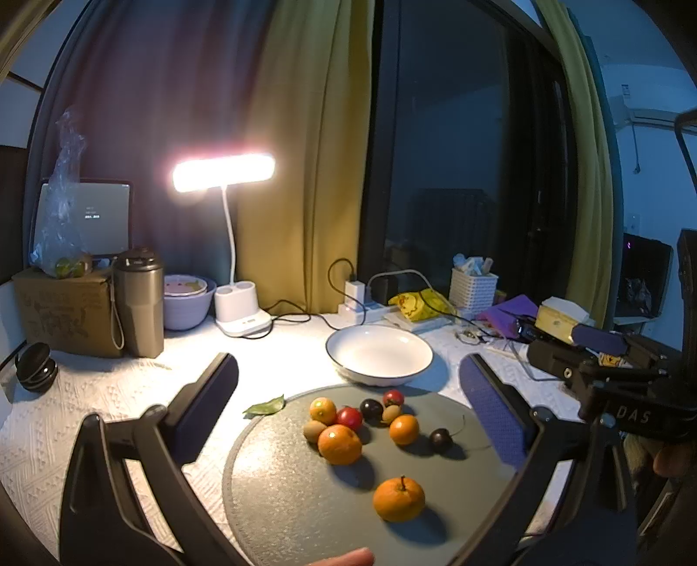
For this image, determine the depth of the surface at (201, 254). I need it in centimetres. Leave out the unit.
50.5
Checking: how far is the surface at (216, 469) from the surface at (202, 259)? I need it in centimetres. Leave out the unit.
43.0
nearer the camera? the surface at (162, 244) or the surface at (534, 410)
surface at (534, 410)
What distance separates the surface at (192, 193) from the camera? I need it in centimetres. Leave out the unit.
46.8
